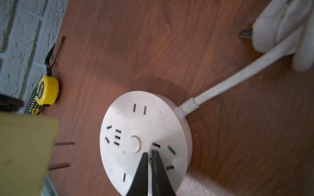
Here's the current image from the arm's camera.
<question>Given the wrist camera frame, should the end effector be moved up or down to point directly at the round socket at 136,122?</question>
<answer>Up.</answer>
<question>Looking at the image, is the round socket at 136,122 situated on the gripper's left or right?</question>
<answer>Left.</answer>
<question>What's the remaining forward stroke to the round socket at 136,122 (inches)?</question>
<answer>About 0.8 in.</answer>
